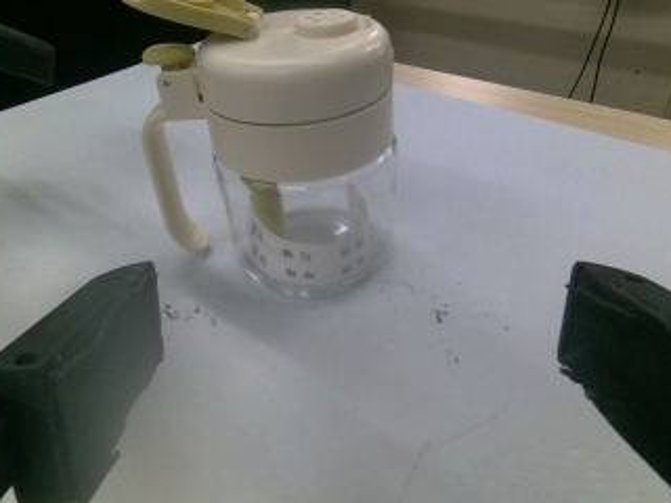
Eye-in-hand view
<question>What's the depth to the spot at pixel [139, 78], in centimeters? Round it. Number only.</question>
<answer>49</answer>
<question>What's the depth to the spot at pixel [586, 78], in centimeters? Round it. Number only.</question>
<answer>131</answer>
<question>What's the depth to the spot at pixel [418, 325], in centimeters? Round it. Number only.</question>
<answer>21</answer>
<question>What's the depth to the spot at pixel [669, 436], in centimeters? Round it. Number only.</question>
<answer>7</answer>
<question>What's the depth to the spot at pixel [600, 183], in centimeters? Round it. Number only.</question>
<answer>29</answer>
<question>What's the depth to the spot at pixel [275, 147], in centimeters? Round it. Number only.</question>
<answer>17</answer>
